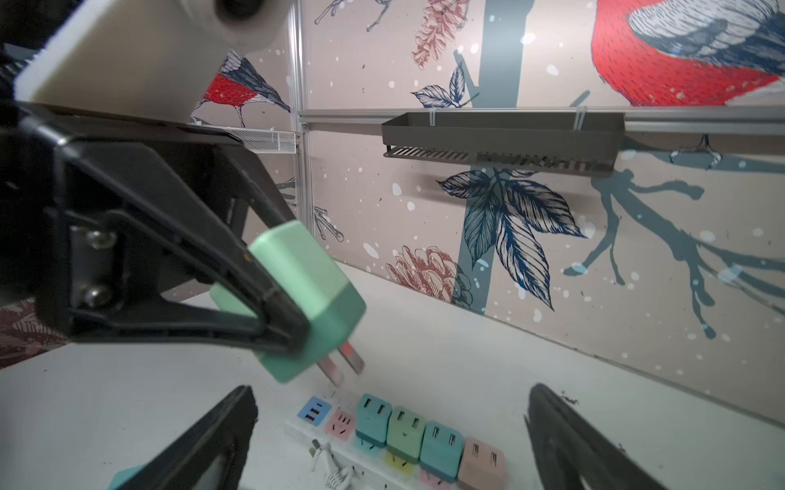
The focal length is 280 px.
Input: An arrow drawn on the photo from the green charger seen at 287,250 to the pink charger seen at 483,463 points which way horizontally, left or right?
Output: Right.
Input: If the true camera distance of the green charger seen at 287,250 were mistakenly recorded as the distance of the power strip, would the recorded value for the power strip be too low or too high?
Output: Too low.
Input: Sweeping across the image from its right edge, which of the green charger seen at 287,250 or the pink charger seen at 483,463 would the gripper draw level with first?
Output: The pink charger.
